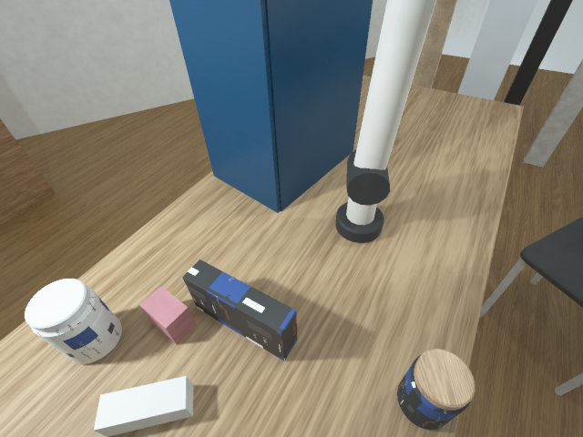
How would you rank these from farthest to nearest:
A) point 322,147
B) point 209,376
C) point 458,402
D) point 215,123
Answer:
point 322,147, point 215,123, point 209,376, point 458,402

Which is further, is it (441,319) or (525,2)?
(525,2)

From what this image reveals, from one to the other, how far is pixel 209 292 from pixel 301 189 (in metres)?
0.36

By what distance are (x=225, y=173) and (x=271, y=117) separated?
25.4 centimetres

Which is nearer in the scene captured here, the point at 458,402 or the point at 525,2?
the point at 458,402

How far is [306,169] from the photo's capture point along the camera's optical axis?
712 mm

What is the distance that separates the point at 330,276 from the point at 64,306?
40.7cm

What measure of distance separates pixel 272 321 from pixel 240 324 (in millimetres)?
79

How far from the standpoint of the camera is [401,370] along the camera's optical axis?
1.534ft

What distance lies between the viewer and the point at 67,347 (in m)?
0.44

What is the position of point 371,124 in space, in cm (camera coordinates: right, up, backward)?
(12.0, 14.2, -47.9)

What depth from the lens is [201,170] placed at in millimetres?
2376

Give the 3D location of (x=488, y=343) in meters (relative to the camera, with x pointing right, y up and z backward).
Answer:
(0.879, -0.558, -1.419)

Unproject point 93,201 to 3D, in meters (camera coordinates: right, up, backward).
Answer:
(-1.347, 0.115, -2.164)

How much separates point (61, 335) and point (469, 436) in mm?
1393

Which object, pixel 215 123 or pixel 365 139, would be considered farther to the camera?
pixel 215 123

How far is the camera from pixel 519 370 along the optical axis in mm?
1338

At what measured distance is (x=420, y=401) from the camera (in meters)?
0.37

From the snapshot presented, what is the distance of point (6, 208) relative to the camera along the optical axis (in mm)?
2020

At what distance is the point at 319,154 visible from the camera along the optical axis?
0.72m

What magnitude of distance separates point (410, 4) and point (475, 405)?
1448 millimetres

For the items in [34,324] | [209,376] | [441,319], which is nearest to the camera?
[34,324]

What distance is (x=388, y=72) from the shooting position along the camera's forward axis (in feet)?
1.38
